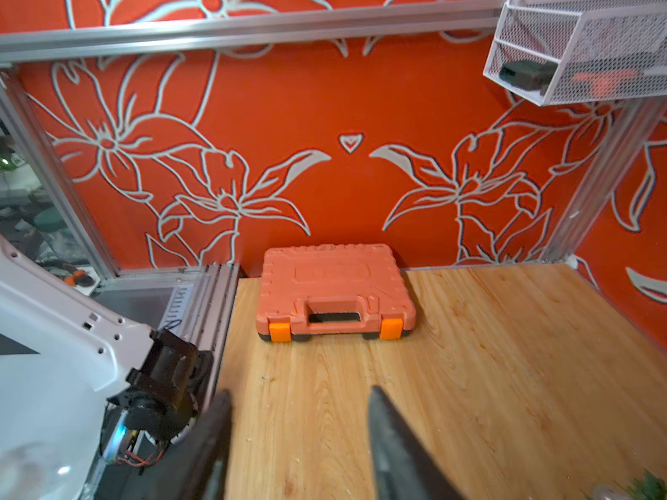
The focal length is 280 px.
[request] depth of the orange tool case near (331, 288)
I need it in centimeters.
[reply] 51.6 centimeters
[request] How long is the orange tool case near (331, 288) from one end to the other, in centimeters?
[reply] 26.2 centimeters
